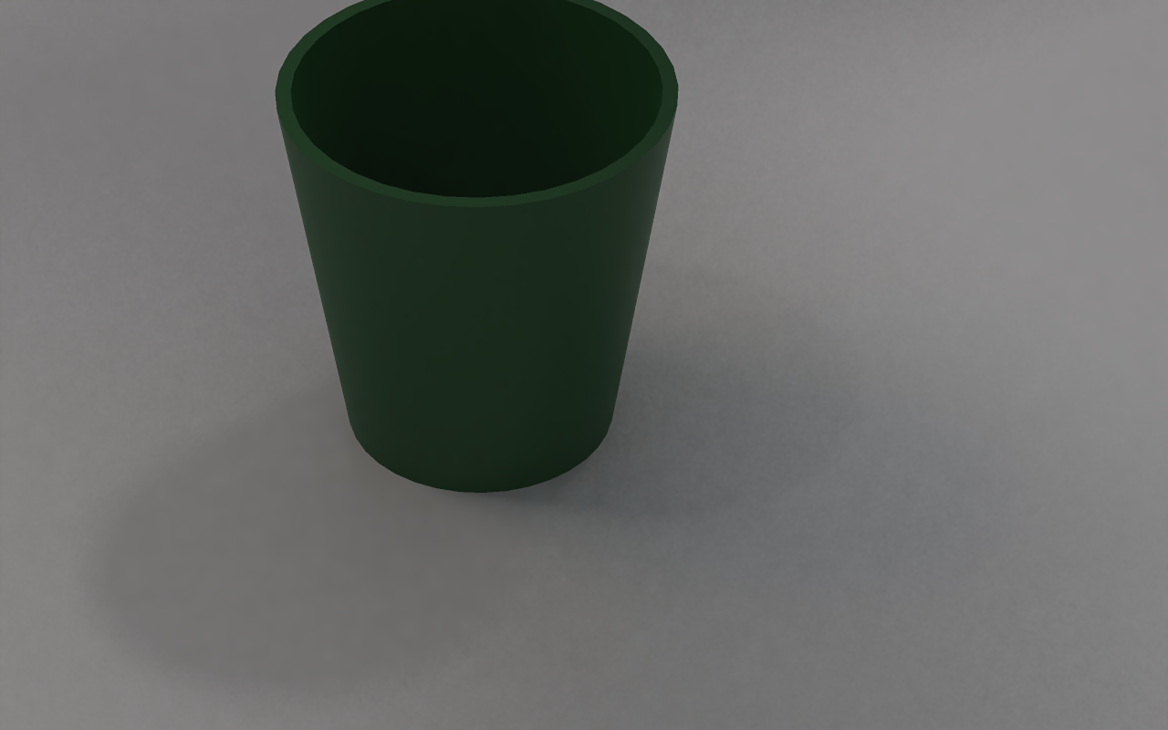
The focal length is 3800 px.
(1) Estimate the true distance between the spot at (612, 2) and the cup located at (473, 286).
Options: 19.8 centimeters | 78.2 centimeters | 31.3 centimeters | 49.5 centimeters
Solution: 19.8 centimeters
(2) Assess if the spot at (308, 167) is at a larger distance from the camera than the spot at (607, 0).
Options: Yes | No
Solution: No
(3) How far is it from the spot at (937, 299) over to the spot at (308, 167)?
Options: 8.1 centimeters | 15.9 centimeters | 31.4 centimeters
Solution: 15.9 centimeters
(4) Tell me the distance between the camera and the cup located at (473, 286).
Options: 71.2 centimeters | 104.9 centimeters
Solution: 71.2 centimeters
